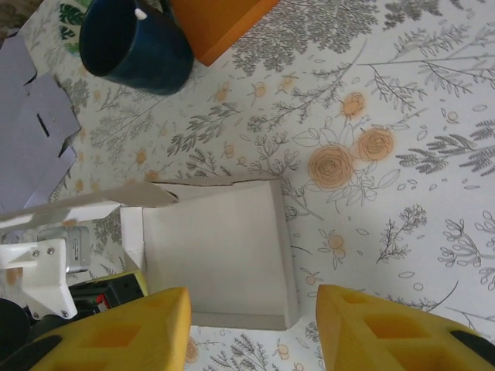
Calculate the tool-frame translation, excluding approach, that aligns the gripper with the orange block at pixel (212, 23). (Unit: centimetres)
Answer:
Go 3.8 centimetres left and 9.2 centimetres up.
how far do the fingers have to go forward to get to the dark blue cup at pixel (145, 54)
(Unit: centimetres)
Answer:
24.3 centimetres more.
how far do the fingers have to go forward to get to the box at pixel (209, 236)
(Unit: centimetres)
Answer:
20.4 centimetres more.
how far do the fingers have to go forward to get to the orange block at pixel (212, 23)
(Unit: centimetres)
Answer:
28.3 centimetres more.
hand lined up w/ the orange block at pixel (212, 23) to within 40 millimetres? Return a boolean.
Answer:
False
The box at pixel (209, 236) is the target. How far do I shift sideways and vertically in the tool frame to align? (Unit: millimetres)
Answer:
Move the gripper 43 millimetres left and 116 millimetres down.
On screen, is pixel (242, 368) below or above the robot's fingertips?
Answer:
Pixel (242, 368) appears below the robot's fingertips in the photo.
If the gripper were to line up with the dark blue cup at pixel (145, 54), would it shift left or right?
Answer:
Left, that's it.
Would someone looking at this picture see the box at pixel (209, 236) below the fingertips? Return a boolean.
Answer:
False.
